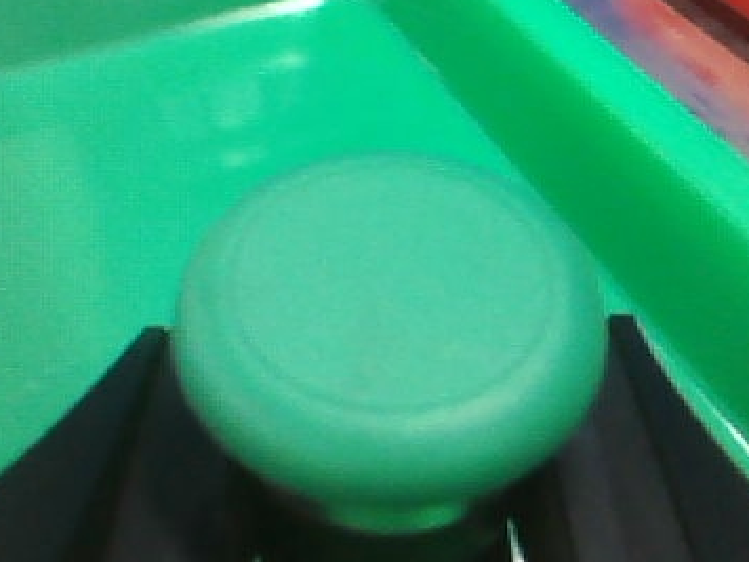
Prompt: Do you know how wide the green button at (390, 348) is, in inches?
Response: 1.4 inches

